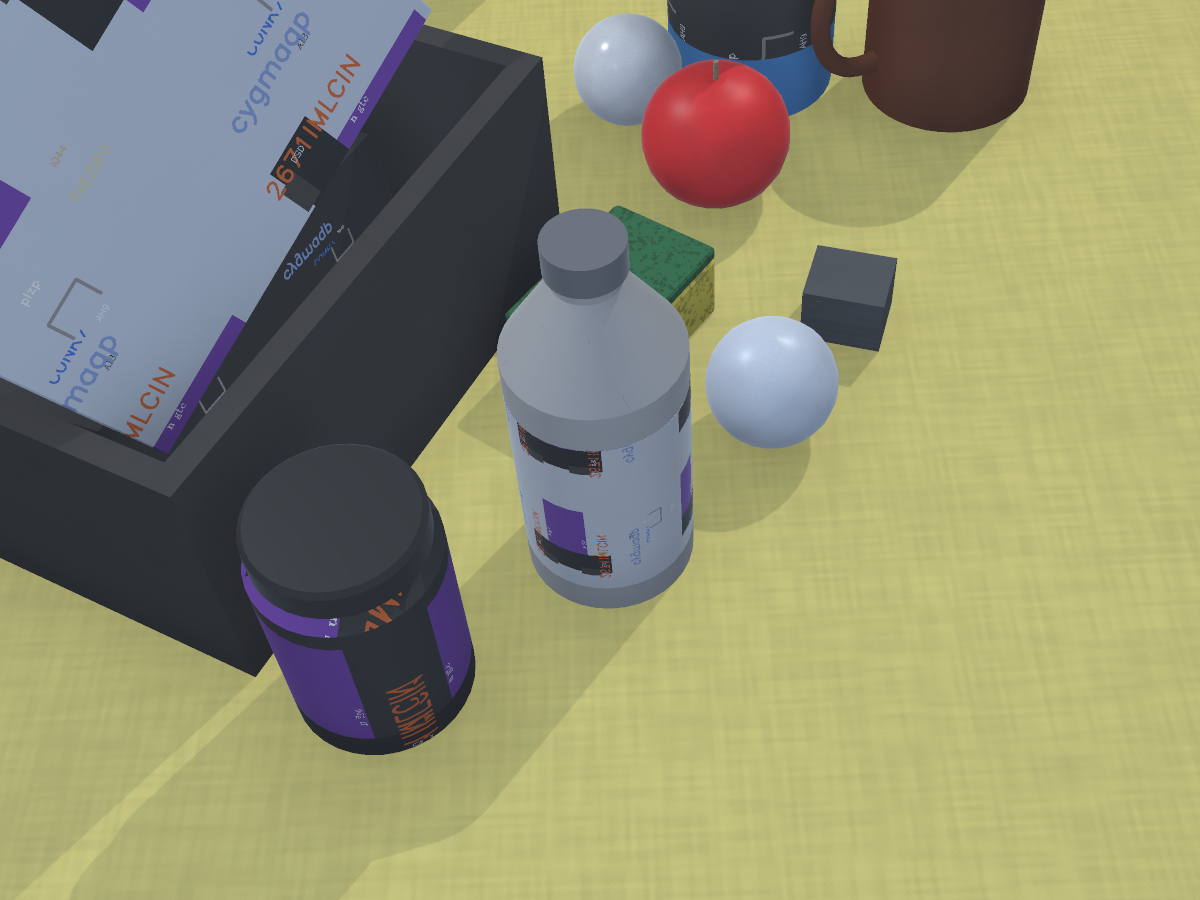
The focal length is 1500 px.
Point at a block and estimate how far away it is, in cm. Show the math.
Pixel: (848, 296)
Opposite edges: (838, 343), (855, 251)
Size in the image = √((855 - 838)² + (343 - 251)²) = 94 px
Real size ≈ 4.2 cm
Depth = focal length × real size / size in the image = 1500 × 4.2 / 94 = 67.0 cm
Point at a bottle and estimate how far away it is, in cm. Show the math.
Pixel: (599, 418)
Opposite edges: (506, 411), (690, 405)
Size in the image = √((690 - 506)² + (411 - 405)²) = 184 px
Real size ≈ 6.7 cm
Depth = focal length × real size / size in the image = 1500 × 6.7 / 184 = 54.6 cm
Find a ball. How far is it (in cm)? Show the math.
Pixel: (772, 382)
Opposite edges: (706, 382), (838, 382)
Size in the image = 838 - 706 = 132 px
Real size ≈ 5.5 cm
Depth = focal length × real size / size in the image = 1500 × 5.5 / 132 = 62.5 cm
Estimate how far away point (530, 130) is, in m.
0.656
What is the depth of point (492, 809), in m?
0.556
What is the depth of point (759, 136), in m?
0.706
